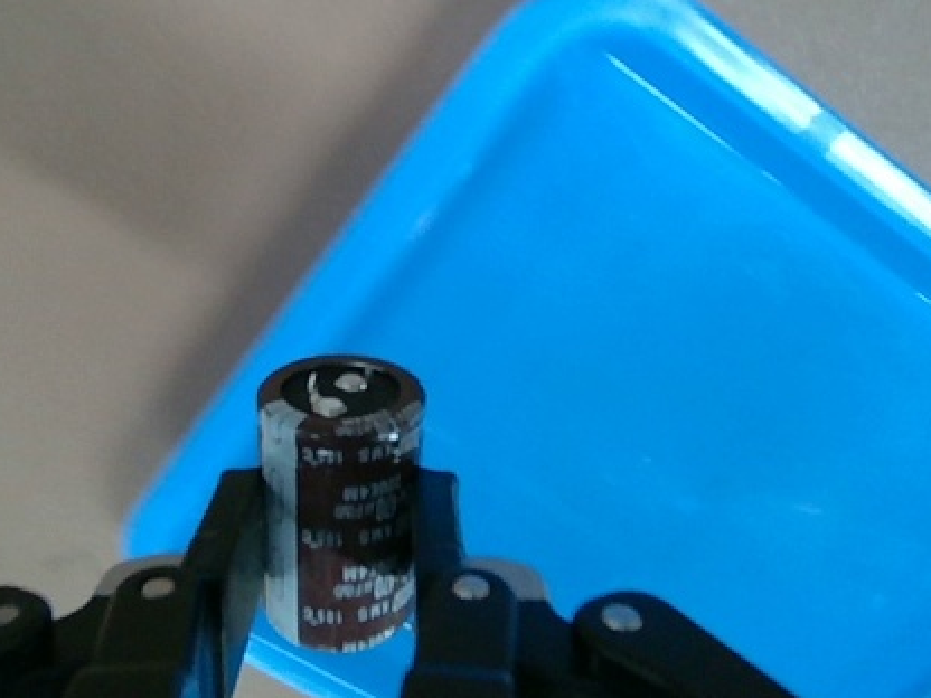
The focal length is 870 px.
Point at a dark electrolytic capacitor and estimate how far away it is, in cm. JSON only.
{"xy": [341, 417], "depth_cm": 14.5}
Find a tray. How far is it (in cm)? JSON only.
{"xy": [737, 376], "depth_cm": 28.8}
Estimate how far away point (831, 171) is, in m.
0.23
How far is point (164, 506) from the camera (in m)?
0.27
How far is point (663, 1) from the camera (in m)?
0.21
